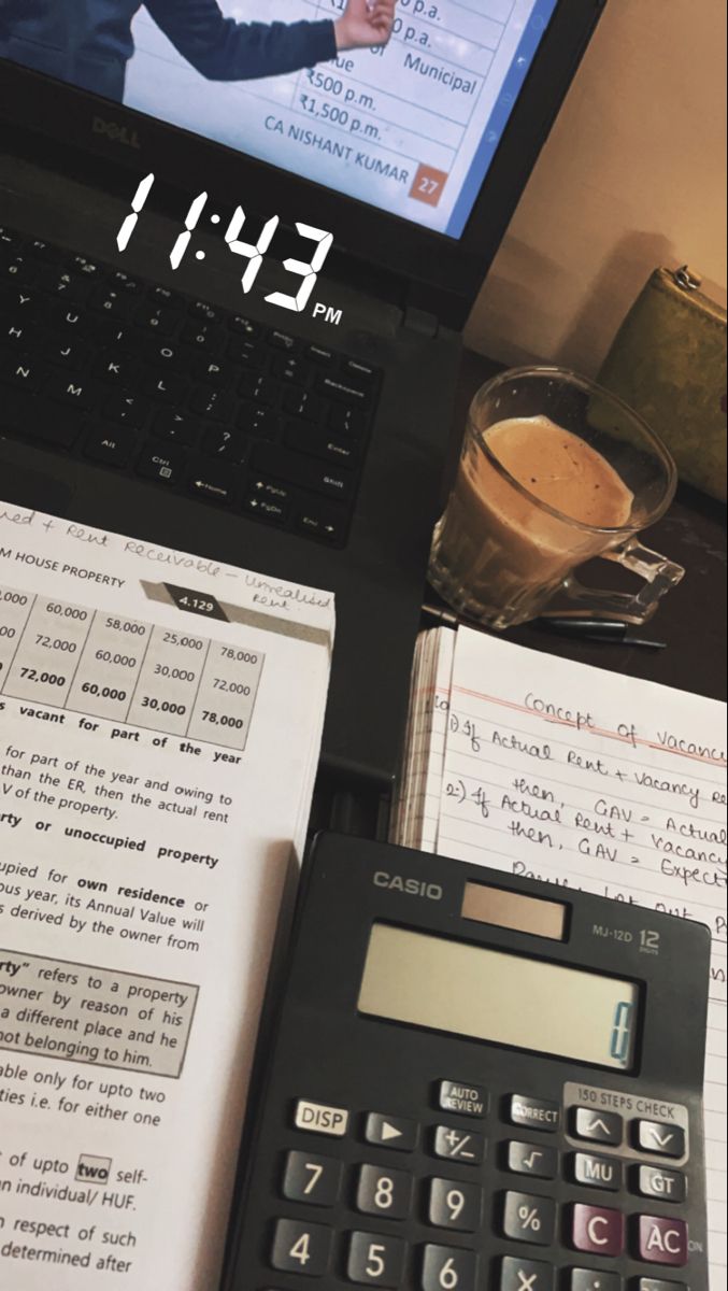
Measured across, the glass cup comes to 81 mm.
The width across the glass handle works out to 27 mm.
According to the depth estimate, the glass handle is 416 mm from the camera.
